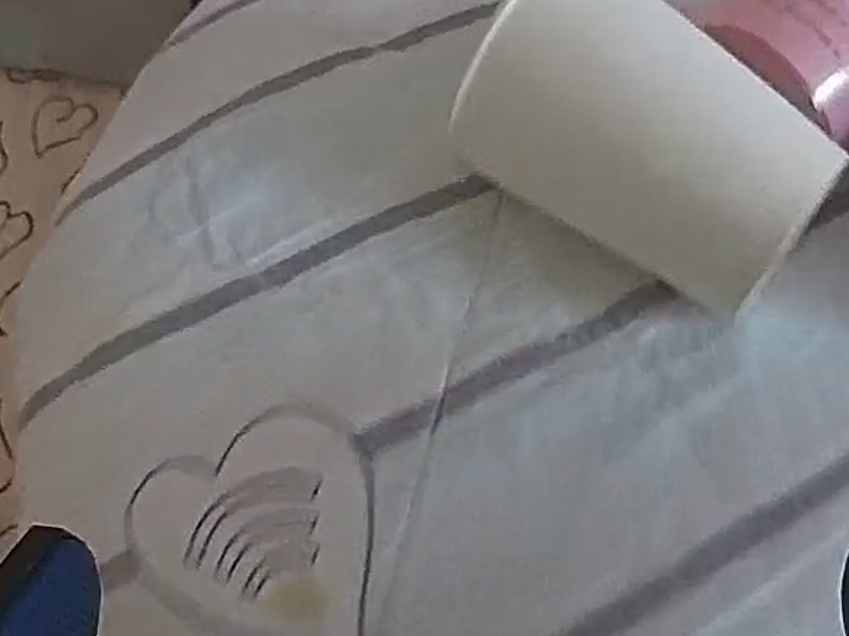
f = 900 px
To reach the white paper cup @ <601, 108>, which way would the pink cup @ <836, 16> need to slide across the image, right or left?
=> left
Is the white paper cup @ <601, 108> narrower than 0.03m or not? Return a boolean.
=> false
